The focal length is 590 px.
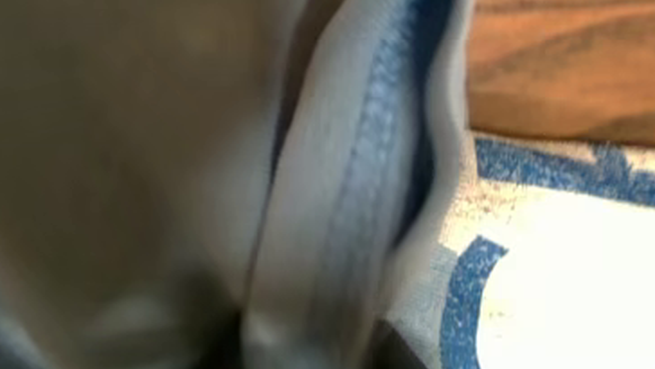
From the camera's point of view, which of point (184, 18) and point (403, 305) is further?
point (403, 305)

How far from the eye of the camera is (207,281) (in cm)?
9.5

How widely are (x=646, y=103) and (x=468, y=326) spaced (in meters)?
0.052

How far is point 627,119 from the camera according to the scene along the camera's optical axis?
0.105 meters

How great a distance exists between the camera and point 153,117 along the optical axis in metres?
0.089

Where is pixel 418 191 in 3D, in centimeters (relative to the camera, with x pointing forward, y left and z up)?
(9.6, -1.5, -0.1)

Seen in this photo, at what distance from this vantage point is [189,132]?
0.090 m

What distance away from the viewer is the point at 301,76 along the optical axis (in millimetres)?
91

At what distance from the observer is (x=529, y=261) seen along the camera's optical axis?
10.8cm

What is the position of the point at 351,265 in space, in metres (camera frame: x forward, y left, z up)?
(0.094, -0.004, -0.013)

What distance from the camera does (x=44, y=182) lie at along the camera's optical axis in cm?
8.7

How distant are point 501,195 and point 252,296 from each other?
1.80 inches

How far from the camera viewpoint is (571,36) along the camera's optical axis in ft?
0.316

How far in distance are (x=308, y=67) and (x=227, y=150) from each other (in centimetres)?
1.8

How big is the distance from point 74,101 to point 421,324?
71 millimetres

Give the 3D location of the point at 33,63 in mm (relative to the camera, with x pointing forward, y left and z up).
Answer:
(82, 42, 17)

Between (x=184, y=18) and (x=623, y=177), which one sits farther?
(x=623, y=177)

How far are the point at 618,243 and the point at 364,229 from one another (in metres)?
0.050

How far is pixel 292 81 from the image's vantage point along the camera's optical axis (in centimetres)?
9.1
